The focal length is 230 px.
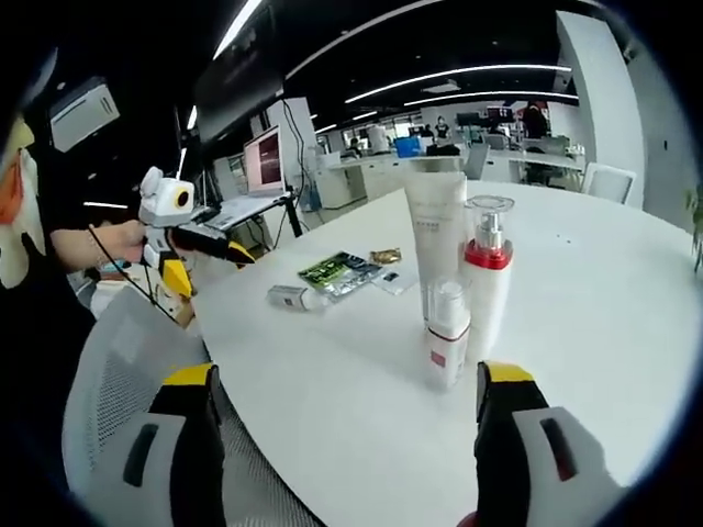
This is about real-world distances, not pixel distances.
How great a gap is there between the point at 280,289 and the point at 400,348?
0.762ft

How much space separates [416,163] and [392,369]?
2.733 meters

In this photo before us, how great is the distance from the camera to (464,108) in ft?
13.626

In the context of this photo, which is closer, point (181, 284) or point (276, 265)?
point (181, 284)

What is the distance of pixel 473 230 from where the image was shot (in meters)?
0.166

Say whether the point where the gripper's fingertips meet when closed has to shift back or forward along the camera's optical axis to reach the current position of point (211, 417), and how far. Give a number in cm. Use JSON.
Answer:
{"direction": "back", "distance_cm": 6.5}

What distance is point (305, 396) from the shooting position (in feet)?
0.739

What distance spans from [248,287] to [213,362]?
0.226 meters

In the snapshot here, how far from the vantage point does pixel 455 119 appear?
4.360 meters

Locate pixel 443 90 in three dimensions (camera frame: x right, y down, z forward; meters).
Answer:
(2.321, -4.259, 4.167)

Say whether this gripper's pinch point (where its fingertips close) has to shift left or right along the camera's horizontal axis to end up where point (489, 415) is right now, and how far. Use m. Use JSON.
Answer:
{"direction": "right", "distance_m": 0.039}

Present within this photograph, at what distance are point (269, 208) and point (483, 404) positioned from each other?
2.426ft

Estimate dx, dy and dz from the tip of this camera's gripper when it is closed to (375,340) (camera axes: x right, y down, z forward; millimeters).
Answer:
(22, 43, 154)

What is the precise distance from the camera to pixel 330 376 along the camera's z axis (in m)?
0.246

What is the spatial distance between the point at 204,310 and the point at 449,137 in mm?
5977

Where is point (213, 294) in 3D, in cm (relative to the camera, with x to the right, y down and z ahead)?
(-33.6, 7.7, 50.6)

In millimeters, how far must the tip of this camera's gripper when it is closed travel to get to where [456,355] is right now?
83

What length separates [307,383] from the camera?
0.795ft

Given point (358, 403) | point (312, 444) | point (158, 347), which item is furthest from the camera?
point (158, 347)

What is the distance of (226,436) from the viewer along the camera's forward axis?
0.176 meters

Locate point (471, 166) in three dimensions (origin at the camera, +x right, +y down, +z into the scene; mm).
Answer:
(1149, -911, 1811)

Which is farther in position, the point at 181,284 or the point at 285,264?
the point at 285,264

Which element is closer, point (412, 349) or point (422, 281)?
point (422, 281)

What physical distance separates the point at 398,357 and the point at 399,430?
9.3cm

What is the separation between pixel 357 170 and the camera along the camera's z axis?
3667 millimetres

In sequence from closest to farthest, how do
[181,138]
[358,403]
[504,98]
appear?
[358,403]
[181,138]
[504,98]

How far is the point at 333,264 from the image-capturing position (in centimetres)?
49.3
